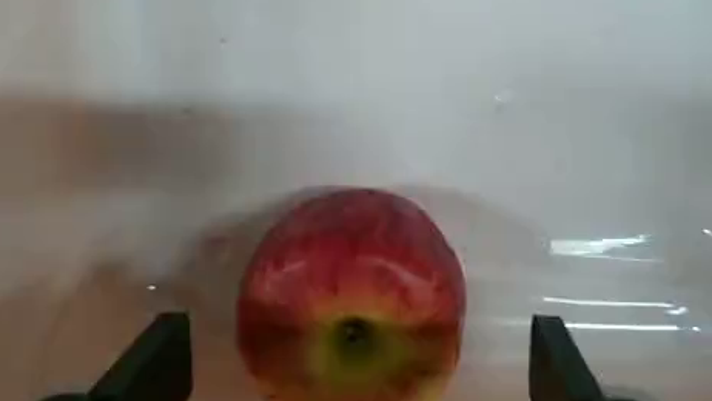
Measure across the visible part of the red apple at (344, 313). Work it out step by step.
Actual size ~ 6.3 cm
Edge pixels: (238, 313), (463, 313)
Size in the image = 463 - 238 = 225 px
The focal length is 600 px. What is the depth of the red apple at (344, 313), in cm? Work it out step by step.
Distance = focal length * actual size / size in the image = 600 * 6.3 / 225 = 16.8 cm
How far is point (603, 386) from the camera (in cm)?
22.5
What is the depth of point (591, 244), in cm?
21.5
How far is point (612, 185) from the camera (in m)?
0.211
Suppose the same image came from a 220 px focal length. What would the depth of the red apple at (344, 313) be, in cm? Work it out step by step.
Distance = focal length * actual size / size in the image = 220 * 6.3 / 225 = 6.2 cm
